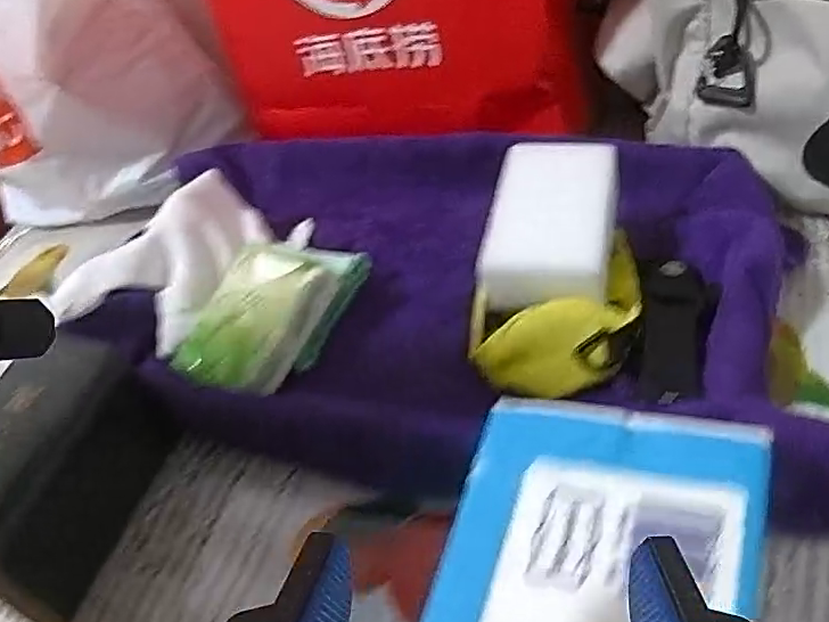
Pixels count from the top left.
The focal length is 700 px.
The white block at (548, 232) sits 28.3cm from the camera.
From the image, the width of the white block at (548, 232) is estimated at 5.3cm.
